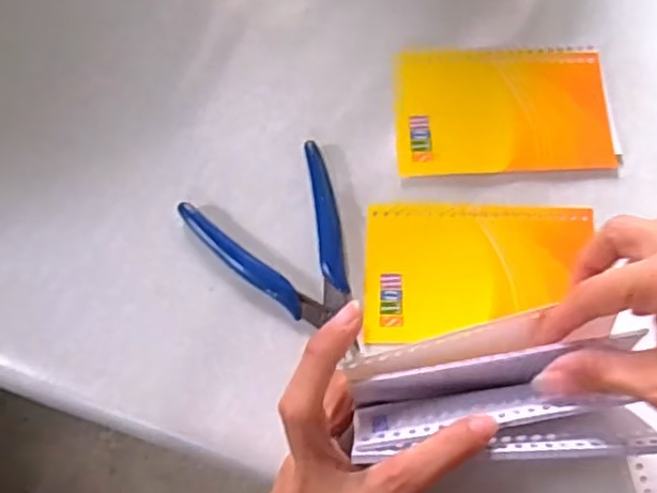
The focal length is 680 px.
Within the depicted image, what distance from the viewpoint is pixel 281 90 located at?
423 mm

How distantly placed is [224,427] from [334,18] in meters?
0.26

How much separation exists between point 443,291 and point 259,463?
0.13 m

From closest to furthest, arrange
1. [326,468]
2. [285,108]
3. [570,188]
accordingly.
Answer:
[326,468], [570,188], [285,108]

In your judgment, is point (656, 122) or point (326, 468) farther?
point (656, 122)

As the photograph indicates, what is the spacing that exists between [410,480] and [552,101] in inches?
9.64

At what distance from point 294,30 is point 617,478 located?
325 millimetres

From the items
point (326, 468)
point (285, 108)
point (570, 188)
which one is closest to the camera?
point (326, 468)

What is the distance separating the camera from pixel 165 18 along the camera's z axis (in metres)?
0.45

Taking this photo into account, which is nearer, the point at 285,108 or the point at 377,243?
the point at 377,243

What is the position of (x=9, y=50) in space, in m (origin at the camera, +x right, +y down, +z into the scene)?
(-0.186, -0.118, 0.457)

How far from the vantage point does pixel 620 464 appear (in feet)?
1.05

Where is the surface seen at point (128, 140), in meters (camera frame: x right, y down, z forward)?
(-0.110, -0.061, 0.423)

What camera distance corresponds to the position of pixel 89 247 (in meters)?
0.40

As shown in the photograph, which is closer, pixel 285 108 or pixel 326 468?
pixel 326 468

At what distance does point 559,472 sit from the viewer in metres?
0.33

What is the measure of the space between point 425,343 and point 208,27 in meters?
0.26

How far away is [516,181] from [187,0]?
0.24 meters

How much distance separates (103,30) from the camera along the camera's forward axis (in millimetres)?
452

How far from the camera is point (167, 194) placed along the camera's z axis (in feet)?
1.33

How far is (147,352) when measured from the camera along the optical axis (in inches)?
14.52

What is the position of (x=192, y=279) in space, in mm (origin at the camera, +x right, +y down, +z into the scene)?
(-68, 18, 384)

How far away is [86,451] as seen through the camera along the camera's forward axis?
109.8 centimetres
